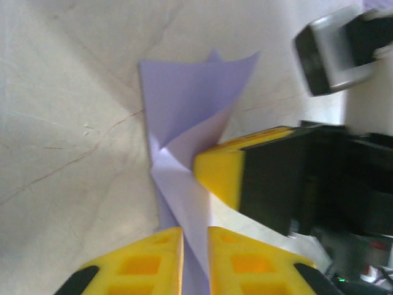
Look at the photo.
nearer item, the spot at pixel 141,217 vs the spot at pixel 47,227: spot at pixel 47,227
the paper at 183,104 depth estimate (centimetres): 15
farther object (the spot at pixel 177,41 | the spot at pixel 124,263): spot at pixel 177,41
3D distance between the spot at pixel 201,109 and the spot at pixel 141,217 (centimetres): 8
